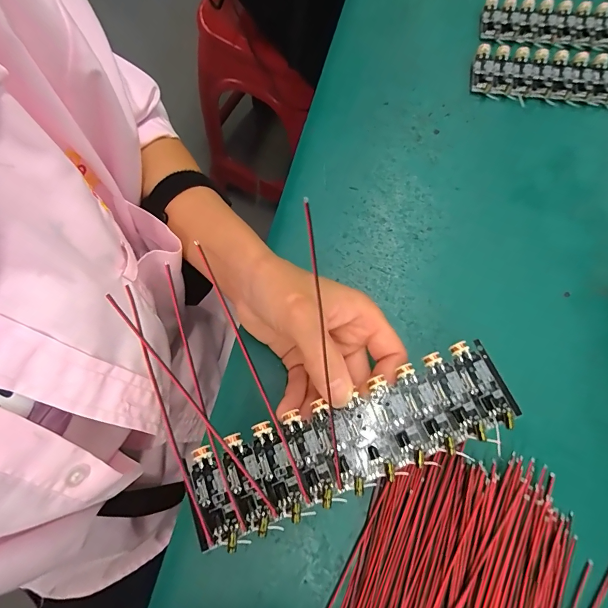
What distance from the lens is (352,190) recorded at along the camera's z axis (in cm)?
28.6

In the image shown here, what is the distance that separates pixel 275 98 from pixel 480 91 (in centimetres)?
52.5

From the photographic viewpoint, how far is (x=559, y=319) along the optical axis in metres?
0.25

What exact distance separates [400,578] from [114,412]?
0.587 feet

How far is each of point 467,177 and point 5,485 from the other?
33.7 centimetres

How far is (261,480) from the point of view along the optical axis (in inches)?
7.07

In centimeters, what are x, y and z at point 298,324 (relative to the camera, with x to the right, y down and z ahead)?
(-0.3, 1.0, 18.7)

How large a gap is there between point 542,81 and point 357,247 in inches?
8.45

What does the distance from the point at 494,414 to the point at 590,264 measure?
151 mm

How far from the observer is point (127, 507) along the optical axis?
310 millimetres

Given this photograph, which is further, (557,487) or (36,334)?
(557,487)

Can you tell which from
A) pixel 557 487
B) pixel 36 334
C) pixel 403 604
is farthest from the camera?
pixel 557 487

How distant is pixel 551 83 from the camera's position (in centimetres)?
30.8

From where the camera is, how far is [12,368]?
0.17 meters

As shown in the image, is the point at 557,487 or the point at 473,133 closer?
the point at 557,487

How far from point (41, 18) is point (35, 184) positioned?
0.08 metres

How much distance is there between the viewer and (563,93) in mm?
306

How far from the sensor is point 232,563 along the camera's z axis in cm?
21.4

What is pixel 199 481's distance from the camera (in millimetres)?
181

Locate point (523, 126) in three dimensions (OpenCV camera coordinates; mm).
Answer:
(176, -142, 300)

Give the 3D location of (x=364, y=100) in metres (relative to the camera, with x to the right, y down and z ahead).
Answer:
(0.051, -0.173, 0.317)

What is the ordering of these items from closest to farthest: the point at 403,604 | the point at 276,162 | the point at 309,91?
the point at 403,604, the point at 309,91, the point at 276,162

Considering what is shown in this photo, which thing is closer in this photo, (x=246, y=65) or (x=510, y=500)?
(x=510, y=500)
